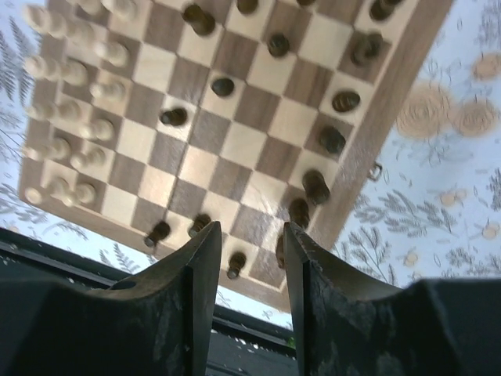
If the items were numbered upward starting from the bottom of the picture, which of the pale cream chessmen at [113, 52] or the dark pawn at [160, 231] gets the smaller number? -> the dark pawn
With scissors working down from the picture's top, which of the dark pawn or the pale cream chessmen do they reach first? -> the pale cream chessmen
